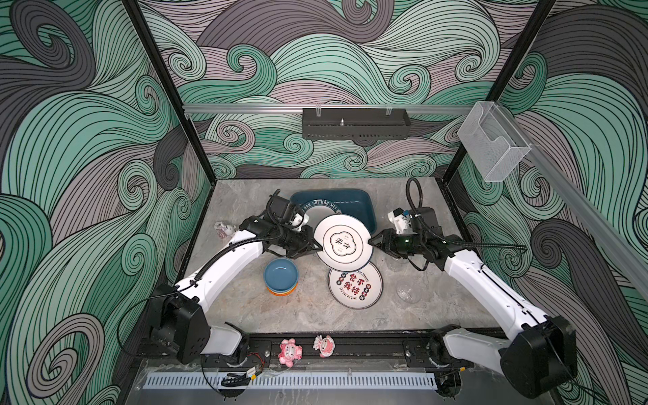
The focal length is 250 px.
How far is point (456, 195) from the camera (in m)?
1.223
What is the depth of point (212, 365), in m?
0.725
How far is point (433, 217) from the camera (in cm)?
63.3
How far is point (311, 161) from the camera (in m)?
1.206
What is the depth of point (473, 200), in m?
1.088
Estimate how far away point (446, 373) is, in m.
0.714
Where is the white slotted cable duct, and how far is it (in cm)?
(337, 381), 70.7 cm
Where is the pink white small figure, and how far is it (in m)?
(326, 346), 0.734 m
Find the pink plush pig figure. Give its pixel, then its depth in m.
(289, 352), 0.720 m
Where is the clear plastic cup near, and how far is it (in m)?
(406, 293), 0.873 m
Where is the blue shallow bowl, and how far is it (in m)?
(280, 275), 0.832 m
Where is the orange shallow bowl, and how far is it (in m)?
(280, 294), 0.815 m
